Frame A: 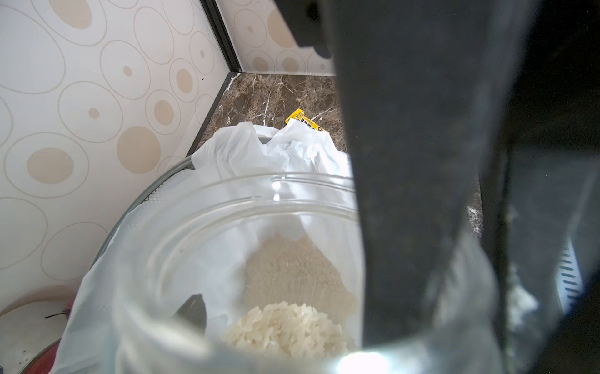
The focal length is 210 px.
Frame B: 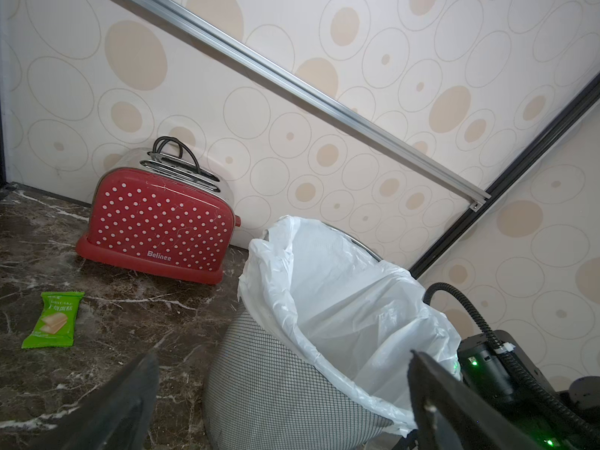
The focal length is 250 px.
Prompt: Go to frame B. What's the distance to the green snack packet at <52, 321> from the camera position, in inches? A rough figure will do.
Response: 13

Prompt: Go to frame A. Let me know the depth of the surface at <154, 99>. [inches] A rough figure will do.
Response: 20

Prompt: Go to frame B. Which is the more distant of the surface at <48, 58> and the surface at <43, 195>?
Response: surface at <43, 195>

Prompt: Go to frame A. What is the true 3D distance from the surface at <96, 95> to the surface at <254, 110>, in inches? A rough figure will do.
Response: 14

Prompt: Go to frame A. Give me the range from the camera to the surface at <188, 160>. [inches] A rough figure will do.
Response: 8

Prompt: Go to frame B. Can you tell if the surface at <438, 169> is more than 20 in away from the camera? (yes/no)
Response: Yes

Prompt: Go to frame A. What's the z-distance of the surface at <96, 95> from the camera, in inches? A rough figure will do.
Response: 16

